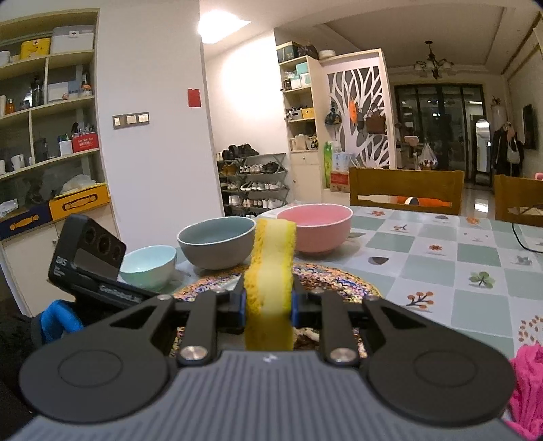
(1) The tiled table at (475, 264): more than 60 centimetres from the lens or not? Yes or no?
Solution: no
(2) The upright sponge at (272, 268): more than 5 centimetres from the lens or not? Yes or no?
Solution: yes
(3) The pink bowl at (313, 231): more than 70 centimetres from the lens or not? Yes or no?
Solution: no
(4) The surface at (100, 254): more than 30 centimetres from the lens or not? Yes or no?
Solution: no
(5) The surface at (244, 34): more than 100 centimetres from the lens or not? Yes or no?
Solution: yes
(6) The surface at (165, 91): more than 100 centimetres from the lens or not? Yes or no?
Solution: yes
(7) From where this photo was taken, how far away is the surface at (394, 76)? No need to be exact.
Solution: 400 centimetres
